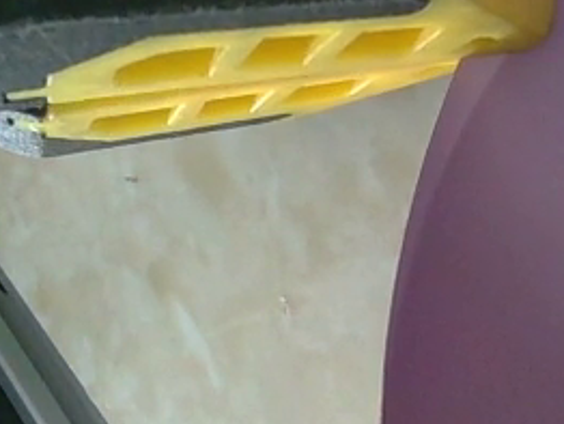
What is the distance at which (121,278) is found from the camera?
0.849ft

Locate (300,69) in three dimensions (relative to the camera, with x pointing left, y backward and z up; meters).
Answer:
(-0.002, -0.086, 0.014)

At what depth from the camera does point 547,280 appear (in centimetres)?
14.2

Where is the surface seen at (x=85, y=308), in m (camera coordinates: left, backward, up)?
(0.062, -0.276, -0.031)

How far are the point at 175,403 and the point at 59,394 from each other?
0.080m

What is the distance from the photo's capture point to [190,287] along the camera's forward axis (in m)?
0.234

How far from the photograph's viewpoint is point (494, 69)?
14.6 centimetres

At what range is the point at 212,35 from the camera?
0.070 metres

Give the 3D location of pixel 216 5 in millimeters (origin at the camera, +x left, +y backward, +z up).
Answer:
(5, -66, 15)

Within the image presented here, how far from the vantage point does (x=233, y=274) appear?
0.724ft

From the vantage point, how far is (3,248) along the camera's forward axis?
0.311 metres

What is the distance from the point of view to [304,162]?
0.198 meters

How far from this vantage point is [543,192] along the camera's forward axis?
13.9cm
